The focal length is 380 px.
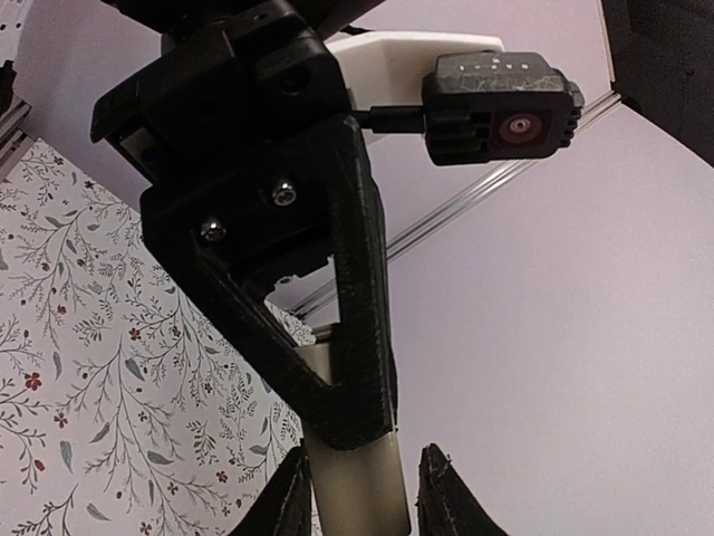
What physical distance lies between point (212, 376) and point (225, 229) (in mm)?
474

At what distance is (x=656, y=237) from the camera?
55.9 centimetres

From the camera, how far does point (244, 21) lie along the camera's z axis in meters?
0.079

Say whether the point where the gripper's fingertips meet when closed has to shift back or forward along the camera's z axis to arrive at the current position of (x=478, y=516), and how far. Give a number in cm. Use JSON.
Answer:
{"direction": "back", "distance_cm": 3.5}

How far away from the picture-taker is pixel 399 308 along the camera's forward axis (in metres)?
0.798

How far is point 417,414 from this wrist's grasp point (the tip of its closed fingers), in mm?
619

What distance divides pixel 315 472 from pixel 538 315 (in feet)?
2.103

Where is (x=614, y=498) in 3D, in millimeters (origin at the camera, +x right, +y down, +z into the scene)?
(387, 353, 411)

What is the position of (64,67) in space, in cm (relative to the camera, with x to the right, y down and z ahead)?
(-44.3, -29.7, 39.9)

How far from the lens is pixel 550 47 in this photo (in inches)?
23.64

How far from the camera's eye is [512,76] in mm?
101

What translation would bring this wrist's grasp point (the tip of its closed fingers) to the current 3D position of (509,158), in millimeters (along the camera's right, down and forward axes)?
(53, -91, 34)

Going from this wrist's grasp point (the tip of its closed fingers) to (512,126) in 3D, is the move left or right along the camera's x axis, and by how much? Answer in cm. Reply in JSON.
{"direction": "right", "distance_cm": 5.0}

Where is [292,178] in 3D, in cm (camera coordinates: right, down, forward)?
(-1.6, -2.1, 9.1)

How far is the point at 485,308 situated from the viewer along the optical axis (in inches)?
27.37

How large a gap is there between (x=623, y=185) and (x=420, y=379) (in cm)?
57.2

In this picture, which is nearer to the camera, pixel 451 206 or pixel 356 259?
pixel 356 259

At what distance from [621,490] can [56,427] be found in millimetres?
724

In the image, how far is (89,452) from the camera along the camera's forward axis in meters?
0.271

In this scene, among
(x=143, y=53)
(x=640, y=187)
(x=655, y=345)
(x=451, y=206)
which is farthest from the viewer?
(x=451, y=206)

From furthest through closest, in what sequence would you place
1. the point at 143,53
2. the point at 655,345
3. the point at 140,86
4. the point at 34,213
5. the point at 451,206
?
the point at 451,206, the point at 655,345, the point at 143,53, the point at 34,213, the point at 140,86

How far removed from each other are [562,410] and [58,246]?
76.7 centimetres

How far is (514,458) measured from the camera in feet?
1.740

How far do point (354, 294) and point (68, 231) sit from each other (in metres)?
0.489

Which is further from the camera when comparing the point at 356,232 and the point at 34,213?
the point at 34,213

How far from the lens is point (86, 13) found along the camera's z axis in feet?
1.183

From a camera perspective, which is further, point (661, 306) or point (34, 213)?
point (661, 306)
